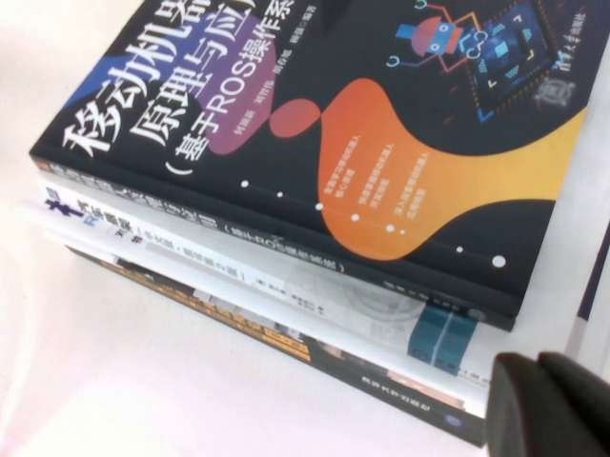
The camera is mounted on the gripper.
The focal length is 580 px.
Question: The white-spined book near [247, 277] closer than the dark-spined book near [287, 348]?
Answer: yes

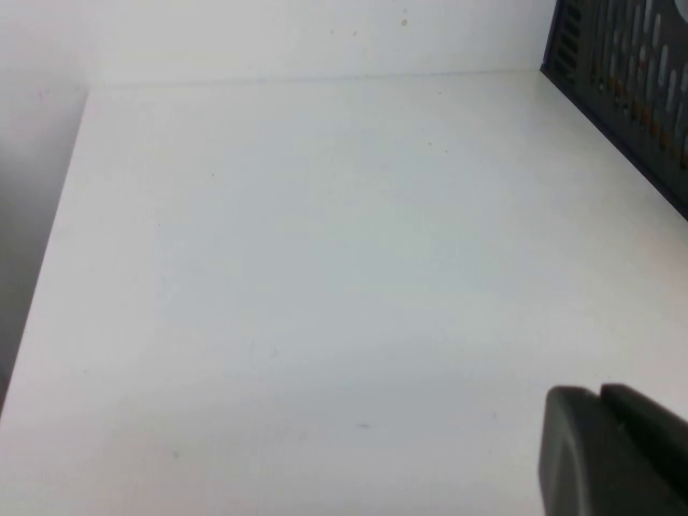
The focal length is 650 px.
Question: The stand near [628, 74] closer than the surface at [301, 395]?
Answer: no

